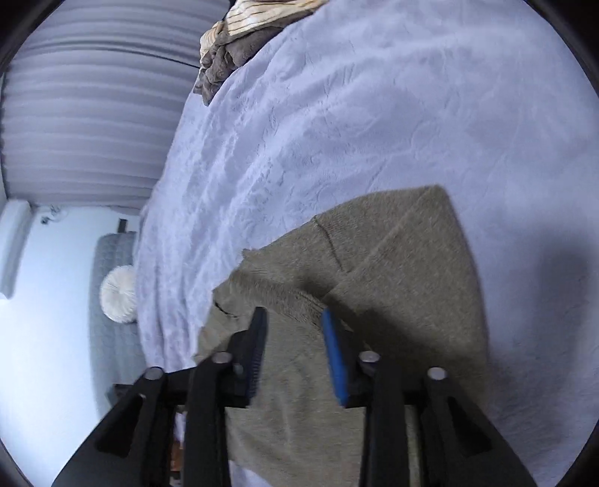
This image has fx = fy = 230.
Let me know whether the spot at (129, 361) is farther from the camera than 62 centimeters. Return a boolean.
true

Please tell me the depth of the spot at (204, 179) as seen from the camera. In cm, please.
It's 41.3 centimeters away.

Of the spot at (103, 278) and the spot at (366, 298), which is a longer way from the camera?
Farther: the spot at (103, 278)

Need depth of the spot at (150, 281) from the camera. In cm, please.
Close to 96.7 centimeters.

Compute the depth of the spot at (359, 395) in camera coordinates. In cm, please.
It's about 6.7 centimeters away.

If you stretched a string from the spot at (204, 179) straight to the spot at (444, 233), how long would it be? In cm, please.
I get 42.5 centimeters.

